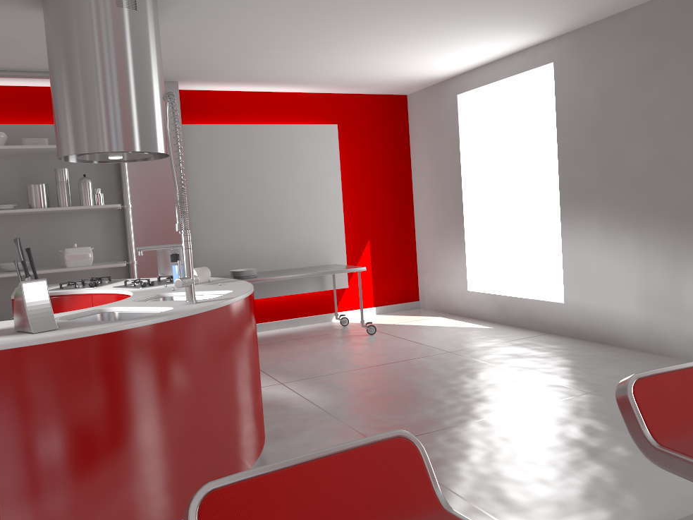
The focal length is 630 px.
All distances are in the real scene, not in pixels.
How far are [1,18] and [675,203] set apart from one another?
4717 millimetres

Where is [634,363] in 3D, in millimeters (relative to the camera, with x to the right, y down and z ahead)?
(2077, 748, 4534)

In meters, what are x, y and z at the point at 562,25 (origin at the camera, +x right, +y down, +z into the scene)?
(1.73, -1.88, 5.01)

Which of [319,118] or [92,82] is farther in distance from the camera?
[319,118]

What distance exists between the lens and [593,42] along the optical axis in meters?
4.99

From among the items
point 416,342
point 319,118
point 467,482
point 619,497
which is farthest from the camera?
point 319,118

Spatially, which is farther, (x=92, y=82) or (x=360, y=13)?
(x=360, y=13)

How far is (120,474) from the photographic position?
2201 millimetres

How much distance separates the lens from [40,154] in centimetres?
548

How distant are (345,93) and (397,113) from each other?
0.71 meters

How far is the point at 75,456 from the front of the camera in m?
2.10

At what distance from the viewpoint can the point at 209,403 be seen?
8.32 feet

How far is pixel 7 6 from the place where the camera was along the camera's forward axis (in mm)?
3755

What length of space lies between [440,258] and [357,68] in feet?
7.93

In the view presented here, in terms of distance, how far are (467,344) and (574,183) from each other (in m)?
1.66

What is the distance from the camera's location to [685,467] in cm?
112

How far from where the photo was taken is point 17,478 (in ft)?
6.59

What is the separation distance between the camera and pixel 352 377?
15.4ft

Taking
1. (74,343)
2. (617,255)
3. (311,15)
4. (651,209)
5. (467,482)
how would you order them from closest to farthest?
1. (74,343)
2. (467,482)
3. (311,15)
4. (651,209)
5. (617,255)

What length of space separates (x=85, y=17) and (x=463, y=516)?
3409 millimetres

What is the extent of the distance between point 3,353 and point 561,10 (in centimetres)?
430

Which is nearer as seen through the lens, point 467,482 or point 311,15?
point 467,482

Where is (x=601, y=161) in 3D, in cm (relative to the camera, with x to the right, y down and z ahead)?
(205, -79, 503)
